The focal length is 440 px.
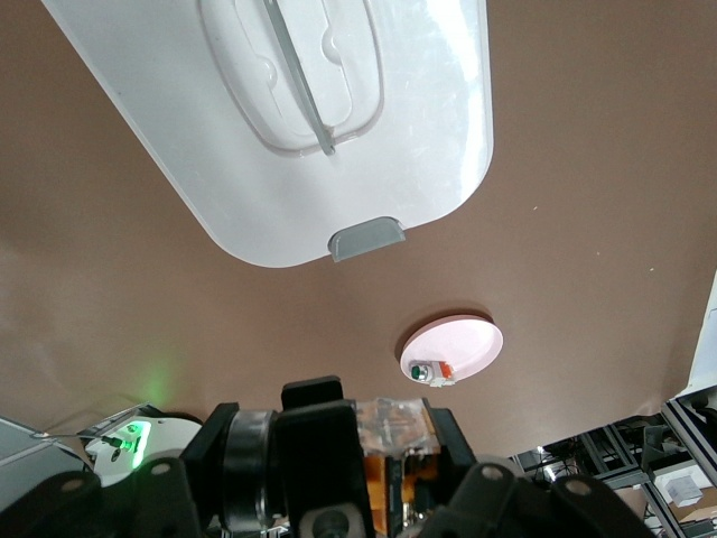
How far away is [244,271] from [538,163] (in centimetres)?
39.4

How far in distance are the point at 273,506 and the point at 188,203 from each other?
0.804 feet

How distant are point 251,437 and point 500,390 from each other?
33.96 inches

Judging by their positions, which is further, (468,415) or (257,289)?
(468,415)

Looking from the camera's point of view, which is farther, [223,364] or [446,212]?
[223,364]

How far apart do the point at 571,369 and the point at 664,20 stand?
0.66 metres

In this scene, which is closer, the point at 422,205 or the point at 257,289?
the point at 422,205

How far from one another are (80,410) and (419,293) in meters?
0.60

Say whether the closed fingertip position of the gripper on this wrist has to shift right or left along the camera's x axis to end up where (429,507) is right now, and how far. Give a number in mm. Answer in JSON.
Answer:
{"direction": "right", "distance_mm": 30}

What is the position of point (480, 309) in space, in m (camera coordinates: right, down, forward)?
(0.192, 0.059, 0.706)

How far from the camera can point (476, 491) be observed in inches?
4.04

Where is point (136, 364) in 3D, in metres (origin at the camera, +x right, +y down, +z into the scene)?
(-0.348, 0.140, 0.664)

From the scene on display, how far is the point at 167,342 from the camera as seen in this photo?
2.096 ft

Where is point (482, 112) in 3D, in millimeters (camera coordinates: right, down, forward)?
(85, -114, 307)

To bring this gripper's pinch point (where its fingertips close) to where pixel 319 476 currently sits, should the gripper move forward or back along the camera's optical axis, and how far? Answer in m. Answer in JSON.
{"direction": "back", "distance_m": 0.048}

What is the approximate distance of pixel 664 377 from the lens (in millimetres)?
998

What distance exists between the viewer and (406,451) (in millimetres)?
121

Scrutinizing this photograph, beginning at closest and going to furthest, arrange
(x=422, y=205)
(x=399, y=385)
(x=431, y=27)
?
1. (x=431, y=27)
2. (x=422, y=205)
3. (x=399, y=385)

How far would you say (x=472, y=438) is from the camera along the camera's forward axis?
3.457ft

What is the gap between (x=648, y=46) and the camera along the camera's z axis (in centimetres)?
44.8

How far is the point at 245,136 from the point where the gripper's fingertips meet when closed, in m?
0.21

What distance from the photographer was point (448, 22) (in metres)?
0.26

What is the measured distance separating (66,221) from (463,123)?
437mm

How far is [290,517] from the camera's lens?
0.11 metres

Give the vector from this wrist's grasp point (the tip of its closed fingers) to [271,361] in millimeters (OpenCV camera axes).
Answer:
(-138, 81, 547)

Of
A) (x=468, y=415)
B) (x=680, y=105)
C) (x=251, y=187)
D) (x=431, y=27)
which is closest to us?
(x=431, y=27)

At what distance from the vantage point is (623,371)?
94.2cm
